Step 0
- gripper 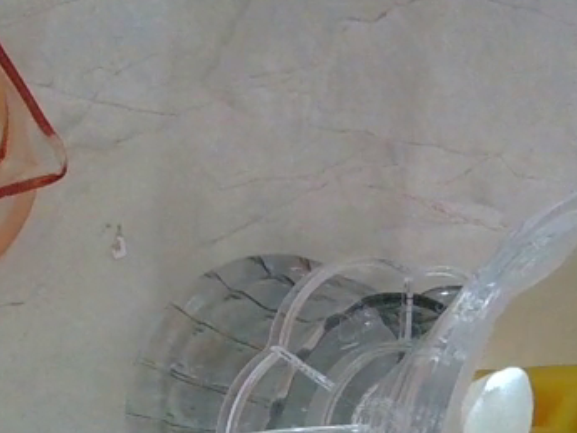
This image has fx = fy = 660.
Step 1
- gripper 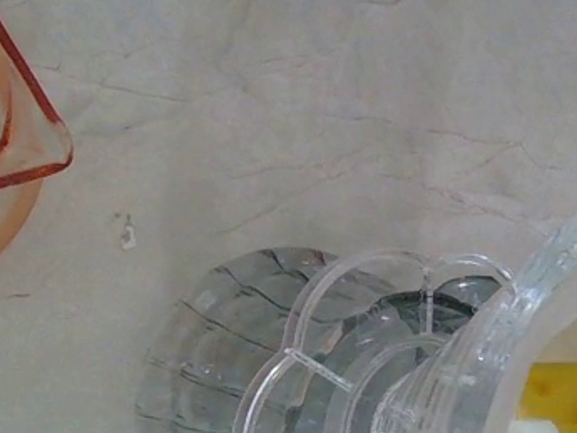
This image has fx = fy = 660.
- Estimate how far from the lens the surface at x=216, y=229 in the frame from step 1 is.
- Approx. 246 millimetres.
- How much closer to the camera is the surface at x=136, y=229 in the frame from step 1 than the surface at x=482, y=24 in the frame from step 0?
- 99 millimetres.
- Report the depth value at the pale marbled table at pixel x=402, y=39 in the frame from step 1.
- Approx. 292 millimetres.
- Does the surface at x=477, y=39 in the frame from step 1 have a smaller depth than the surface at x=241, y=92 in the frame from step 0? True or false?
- False.
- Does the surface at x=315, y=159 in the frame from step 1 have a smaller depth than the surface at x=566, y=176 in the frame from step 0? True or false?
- True.
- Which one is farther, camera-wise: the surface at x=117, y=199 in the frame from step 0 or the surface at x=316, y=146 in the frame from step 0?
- The surface at x=316, y=146 in the frame from step 0.
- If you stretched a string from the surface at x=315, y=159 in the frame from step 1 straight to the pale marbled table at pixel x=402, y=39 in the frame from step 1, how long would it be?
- Approx. 72 millimetres.
